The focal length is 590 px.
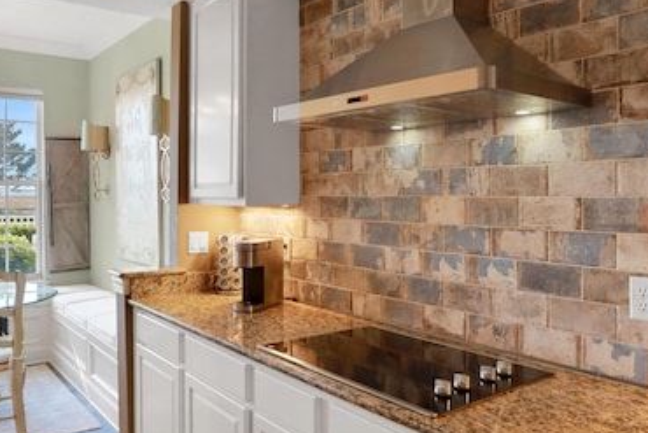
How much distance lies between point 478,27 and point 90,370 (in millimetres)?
3450

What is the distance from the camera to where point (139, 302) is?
287cm

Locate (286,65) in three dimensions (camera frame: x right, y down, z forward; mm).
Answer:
(-189, -747, 2862)

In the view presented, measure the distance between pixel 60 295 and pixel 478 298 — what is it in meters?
3.93

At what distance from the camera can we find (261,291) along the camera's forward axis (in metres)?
2.75

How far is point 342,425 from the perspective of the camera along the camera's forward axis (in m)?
1.71

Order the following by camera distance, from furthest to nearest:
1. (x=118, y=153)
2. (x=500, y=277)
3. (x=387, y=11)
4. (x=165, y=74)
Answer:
1. (x=118, y=153)
2. (x=165, y=74)
3. (x=387, y=11)
4. (x=500, y=277)

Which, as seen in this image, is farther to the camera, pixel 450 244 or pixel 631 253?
pixel 450 244

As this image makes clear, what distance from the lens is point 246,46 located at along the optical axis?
272cm

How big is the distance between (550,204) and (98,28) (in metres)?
4.13

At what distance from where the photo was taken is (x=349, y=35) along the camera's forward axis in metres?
2.64

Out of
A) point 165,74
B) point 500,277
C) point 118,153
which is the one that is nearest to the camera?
point 500,277

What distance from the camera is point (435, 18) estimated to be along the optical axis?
6.30 feet

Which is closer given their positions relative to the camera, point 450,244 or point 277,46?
point 450,244

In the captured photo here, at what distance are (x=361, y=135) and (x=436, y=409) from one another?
52.9 inches

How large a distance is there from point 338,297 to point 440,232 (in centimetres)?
67

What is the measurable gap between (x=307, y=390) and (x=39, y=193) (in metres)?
4.35

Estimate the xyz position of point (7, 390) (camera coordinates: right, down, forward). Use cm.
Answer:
(-231, 126, 426)

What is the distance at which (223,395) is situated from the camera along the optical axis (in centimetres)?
224

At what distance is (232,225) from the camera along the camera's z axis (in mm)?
3269

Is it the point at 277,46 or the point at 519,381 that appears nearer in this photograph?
the point at 519,381

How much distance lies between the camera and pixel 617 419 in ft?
4.78

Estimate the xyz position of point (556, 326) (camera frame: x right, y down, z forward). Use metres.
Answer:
(0.71, 0.34, 1.87)
